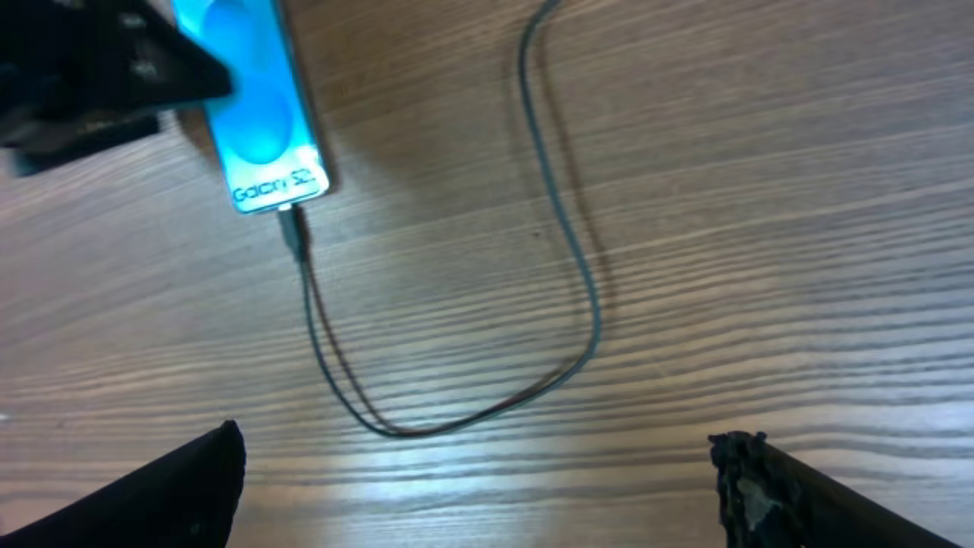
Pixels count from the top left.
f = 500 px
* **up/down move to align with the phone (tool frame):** 1.3 inches up
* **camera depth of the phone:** 11.4 inches
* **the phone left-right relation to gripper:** Left
